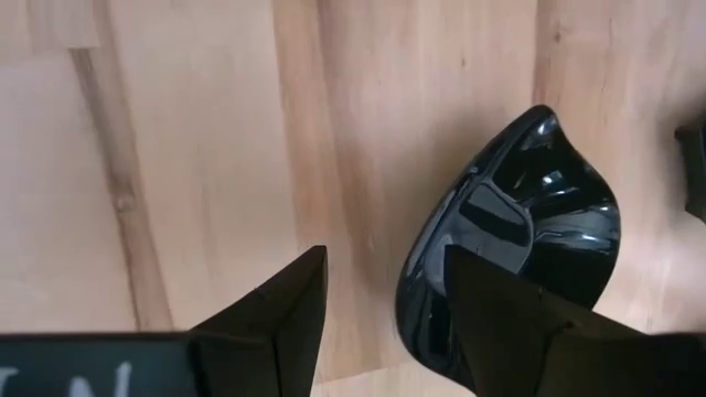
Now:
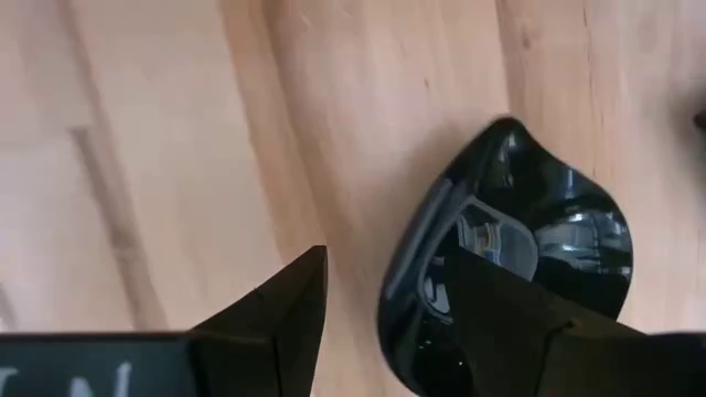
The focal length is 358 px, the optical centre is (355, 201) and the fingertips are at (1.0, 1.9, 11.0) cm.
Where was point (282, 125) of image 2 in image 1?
[316, 82]
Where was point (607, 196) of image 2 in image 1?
[610, 193]
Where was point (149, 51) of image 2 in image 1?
out of view
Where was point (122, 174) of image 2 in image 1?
[128, 108]
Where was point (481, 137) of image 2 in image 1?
[517, 122]
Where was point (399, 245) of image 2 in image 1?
[427, 220]
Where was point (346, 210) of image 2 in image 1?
[368, 178]
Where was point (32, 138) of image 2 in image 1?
[29, 58]
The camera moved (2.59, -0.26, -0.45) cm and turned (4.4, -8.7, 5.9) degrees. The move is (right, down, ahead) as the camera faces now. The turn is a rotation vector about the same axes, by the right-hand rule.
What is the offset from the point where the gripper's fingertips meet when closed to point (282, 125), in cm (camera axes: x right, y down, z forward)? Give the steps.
Match in image 1: (316, 82)
Lens distortion: small
With the camera's turn undone = (316, 82) rotated by (-4.4, 8.7, -5.9) degrees = (360, 114)
Disparity in x = 360 − 282 = 78 px
Pixels from centre = 360 − 355 = 5 px
Depth = (focal length × move right − pixels from centre × move ahead) ÷ disparity = (358 × 2.59 − 5 × (-0.45)) ÷ 78 = (927.22 − (-2.25)) ÷ 78 = 929.47 ÷ 78 = 11.9 cm
Right of the camera = (x − centre x) × depth ÷ focal length = (282 − 355) × 11.9 ÷ 358 = -2.4 cm
Down from the camera = (y − centre y) × depth ÷ focal length = (125 − 201) × 11.9 ÷ 358 = -2.5 cm
Offset = (right, down, depth) − fingertips = (-2.4, -2.5, 11.9) − (1.0, 1.9, 11.0) = (-3.4, -4.4, 0.9) cm
Between the fingers? no
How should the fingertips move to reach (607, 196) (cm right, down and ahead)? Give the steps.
Match in image 1: (610, 193)
Lens distortion: small
With the camera's turn undone = (610, 193) rotated by (-4.4, 8.7, -5.9) degrees = (701, 189)
Disparity in x = 701 − 607 = 94 px
Pixels from centre = 701 − 355 = 346 px
Depth = (focal length × move right − pixels from centre × move ahead) ÷ disparity = (358 × 2.59 − 346 × (-0.45)) ÷ 94 = (927.22 − (-155.7)) ÷ 94 = 1082.92 ÷ 94 = 11.5 cm
Right of the camera = (x − centre x) × depth ÷ focal length = (607 − 355) × 11.5 ÷ 358 = 8.1 cm
Down from the camera = (y − centre y) × depth ÷ focal length = (196 − 201) × 11.5 ÷ 358 = -0.2 cm
Offset = (right, down, depth) − fingertips = (8.1, -0.2, 11.5) − (1.0, 1.9, 11.0) = (7.1, -2.1, 0.5) cm
Between the fingers? no
